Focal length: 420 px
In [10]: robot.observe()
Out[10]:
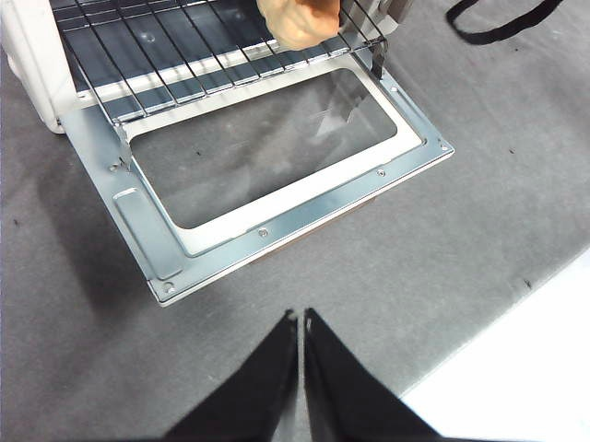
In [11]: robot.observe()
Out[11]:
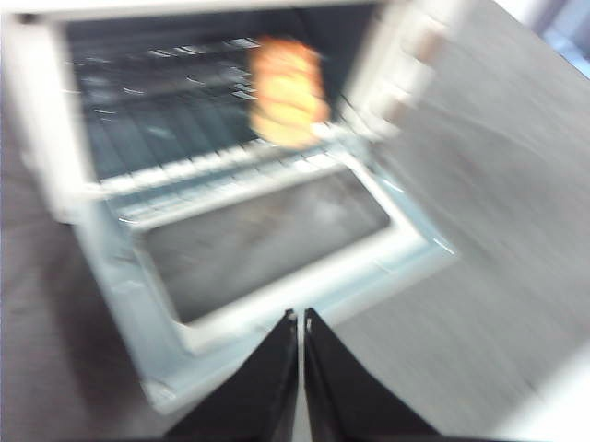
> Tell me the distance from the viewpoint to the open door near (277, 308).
31.7 cm
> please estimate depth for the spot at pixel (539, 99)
71.5 cm
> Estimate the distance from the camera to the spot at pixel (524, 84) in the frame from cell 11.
73.3 cm
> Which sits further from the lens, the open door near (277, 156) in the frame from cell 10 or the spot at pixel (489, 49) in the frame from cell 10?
The spot at pixel (489, 49) in the frame from cell 10
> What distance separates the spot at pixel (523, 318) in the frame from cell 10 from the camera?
38.0 cm
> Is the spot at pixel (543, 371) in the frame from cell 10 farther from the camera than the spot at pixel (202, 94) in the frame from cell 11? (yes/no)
No
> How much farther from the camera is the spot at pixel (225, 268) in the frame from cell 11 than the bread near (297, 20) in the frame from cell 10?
5.1 cm
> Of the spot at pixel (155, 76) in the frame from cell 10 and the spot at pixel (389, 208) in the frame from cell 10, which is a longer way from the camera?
The spot at pixel (389, 208) in the frame from cell 10
